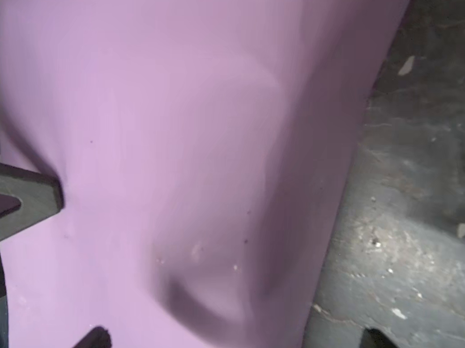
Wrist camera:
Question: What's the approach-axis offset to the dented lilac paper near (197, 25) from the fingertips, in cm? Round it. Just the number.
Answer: 1

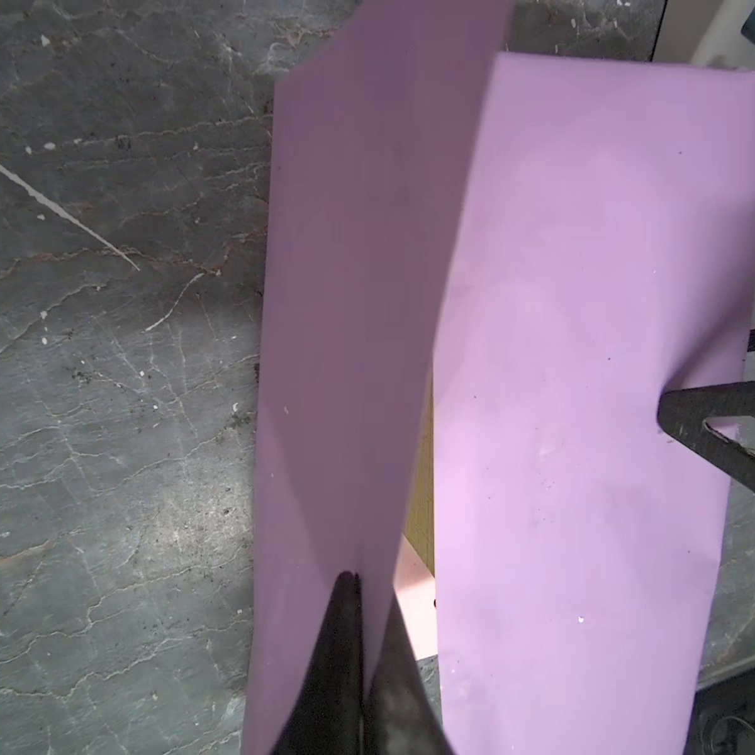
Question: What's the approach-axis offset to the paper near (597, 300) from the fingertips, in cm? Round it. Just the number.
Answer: 8

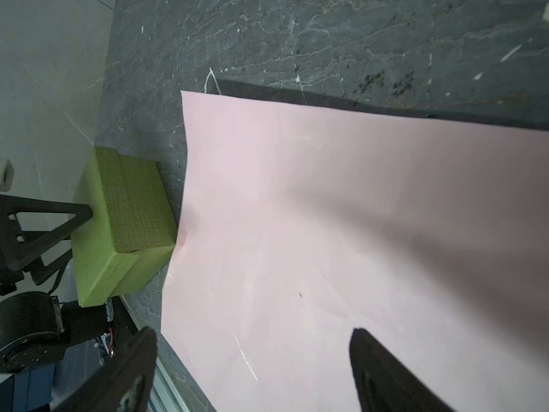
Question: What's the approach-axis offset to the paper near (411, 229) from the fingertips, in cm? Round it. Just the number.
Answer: 5

